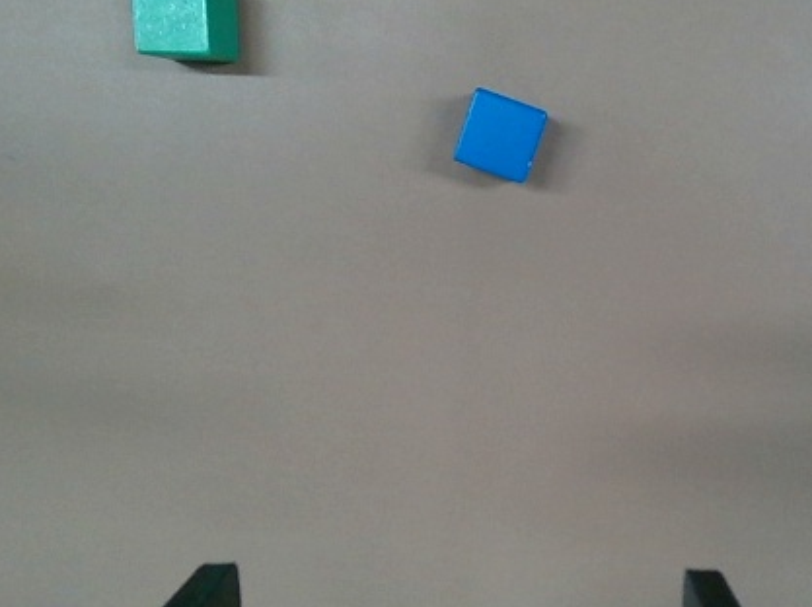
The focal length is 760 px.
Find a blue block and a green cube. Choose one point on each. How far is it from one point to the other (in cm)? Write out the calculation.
Blue block: pixel (503, 127), depth ≈ 49.3 cm
Green cube: pixel (184, 10), depth ≈ 47.6 cm
Offset across the image ≈ 21.5 cm
Depth offset = 49.3 - 47.6 = 1.7 cm
Straight-line distance = sqrt(offset across the image^2 + depth offset^2) = sqrt(21.5^2 + 1.7^2) = 21.6 cm
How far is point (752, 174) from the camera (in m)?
0.546
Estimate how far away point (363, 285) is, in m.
0.570
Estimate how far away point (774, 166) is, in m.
0.545
